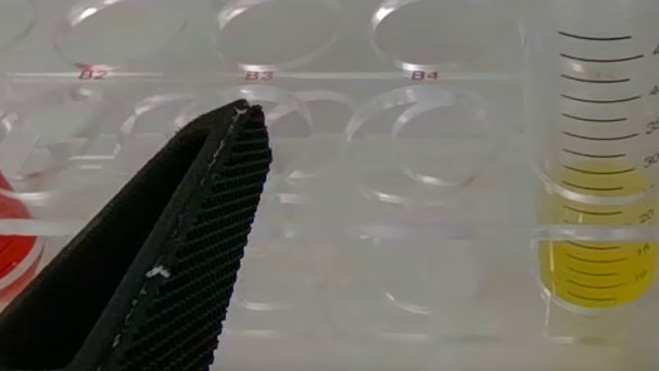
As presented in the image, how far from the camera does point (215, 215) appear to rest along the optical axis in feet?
0.36

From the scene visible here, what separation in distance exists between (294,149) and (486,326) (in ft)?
0.27

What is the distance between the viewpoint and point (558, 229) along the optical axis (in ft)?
0.48

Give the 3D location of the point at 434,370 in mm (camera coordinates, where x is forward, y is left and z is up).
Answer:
(207, -27, -46)

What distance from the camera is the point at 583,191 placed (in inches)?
5.82

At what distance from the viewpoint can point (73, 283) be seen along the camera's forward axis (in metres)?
0.10

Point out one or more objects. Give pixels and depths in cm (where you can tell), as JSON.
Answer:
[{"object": "clear rack", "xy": [408, 192]}, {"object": "yellow pigment tube", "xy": [600, 106], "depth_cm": 13.1}]

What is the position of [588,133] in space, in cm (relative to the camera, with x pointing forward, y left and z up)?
(13.6, -4.4, 0.9)

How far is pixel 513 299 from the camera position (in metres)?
0.21

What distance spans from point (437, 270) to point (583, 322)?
4.2cm

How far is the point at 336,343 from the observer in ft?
0.71

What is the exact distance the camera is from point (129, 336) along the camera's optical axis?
89mm

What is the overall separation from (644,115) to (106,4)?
0.14 m

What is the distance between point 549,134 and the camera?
5.62 inches
